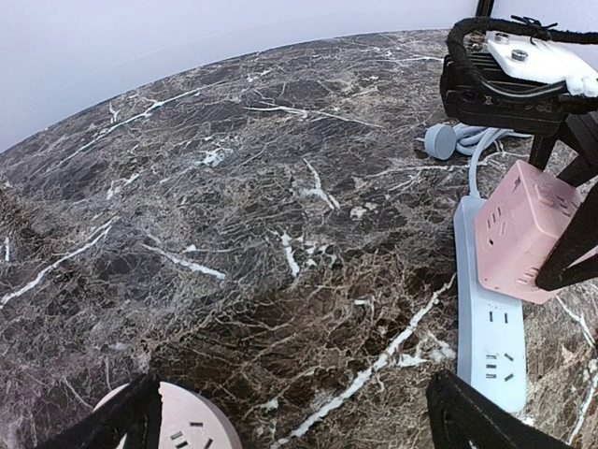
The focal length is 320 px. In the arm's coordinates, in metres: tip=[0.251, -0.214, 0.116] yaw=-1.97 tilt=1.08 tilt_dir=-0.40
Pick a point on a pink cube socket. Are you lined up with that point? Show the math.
Pink cube socket: pixel (521, 220)
Spot straight below the gripper: (299, 417)
Error right in the image ≈ 0.122 m
Error up in the image ≈ 0.074 m
Image right, in the arm's axes = (cos(yaw), sin(yaw)) = (cos(-1.97), sin(-1.97)) = (-0.389, -0.921)
Image up, in the arm's axes = (-sin(yaw), cos(yaw)) = (0.921, -0.389)
Move = error right × image right + error up × image up = 0.122 × (-0.389, -0.921) + 0.074 × (0.921, -0.389) = (0.021, -0.141) m
Goal = tip + move = (0.251, -0.214) + (0.021, -0.141) = (0.272, -0.355) m
Distance to move = √(0.021² + (-0.141)²) = 0.143 m
Lined up (within 0.02 m)? 0.143 ≥ 0.02, so no
